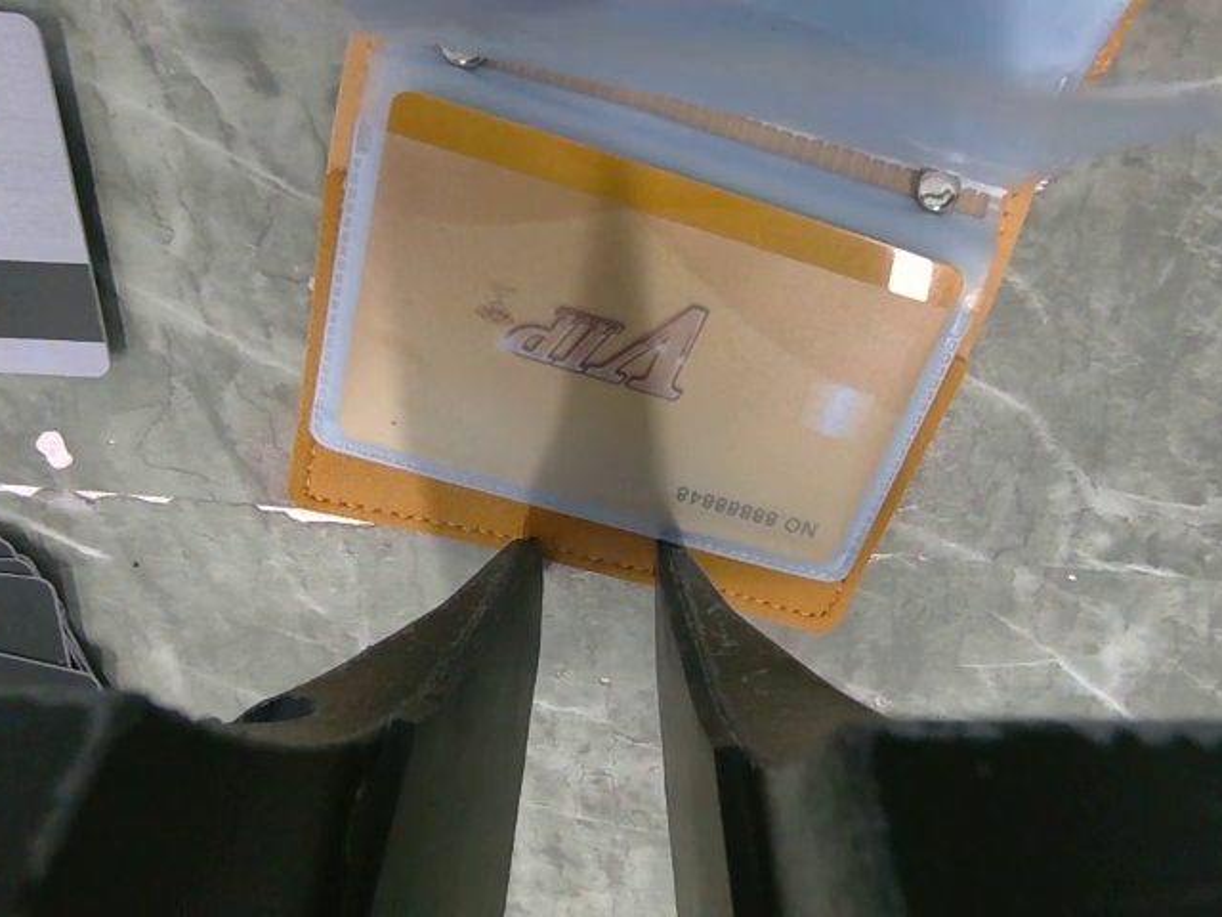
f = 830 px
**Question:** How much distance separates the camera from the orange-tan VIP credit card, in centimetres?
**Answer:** 12.7 cm.

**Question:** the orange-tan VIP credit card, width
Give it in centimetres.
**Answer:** 5.7 cm.

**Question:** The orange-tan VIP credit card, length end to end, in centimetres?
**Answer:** 9.3 cm.

